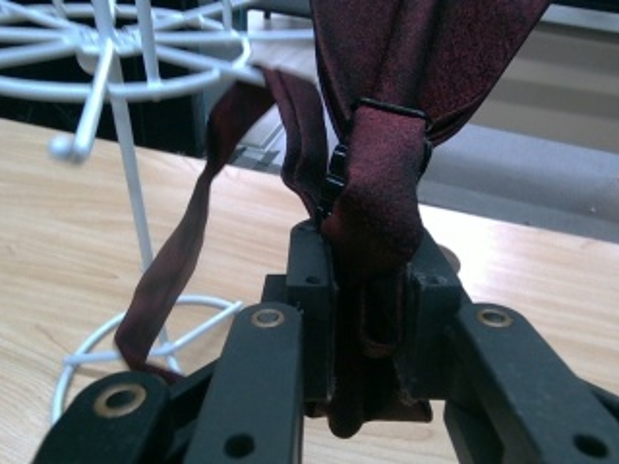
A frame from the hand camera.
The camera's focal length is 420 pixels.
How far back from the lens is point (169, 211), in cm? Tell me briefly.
It's roughly 40.5 centimeters from the lens.
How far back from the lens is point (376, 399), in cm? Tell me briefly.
It's roughly 9.2 centimeters from the lens.
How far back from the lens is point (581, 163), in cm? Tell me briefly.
It's roughly 197.8 centimeters from the lens.
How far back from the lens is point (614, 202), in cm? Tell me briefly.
It's roughly 173.5 centimeters from the lens.
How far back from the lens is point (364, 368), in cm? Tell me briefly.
It's roughly 9.1 centimeters from the lens.
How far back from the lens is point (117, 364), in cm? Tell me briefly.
It's roughly 27.3 centimeters from the lens.
